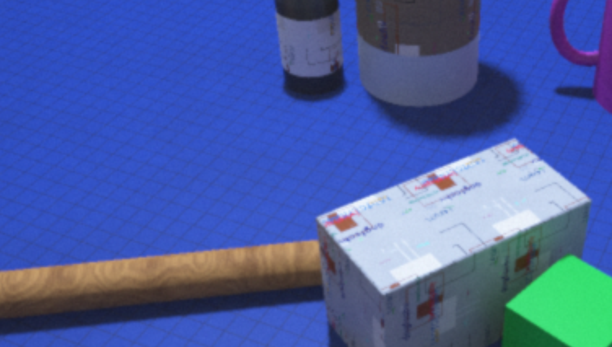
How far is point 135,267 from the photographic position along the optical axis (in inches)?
18.57

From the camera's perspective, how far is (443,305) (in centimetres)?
39.9

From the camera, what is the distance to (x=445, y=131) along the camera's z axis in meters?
0.592

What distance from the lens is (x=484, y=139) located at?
581 millimetres

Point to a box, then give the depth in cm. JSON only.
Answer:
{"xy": [445, 259], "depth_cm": 38.7}

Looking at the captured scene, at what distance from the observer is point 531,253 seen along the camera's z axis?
411 millimetres

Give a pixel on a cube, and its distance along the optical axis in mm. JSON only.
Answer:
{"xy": [570, 338], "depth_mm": 372}

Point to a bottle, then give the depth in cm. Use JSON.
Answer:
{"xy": [308, 20], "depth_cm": 60.5}
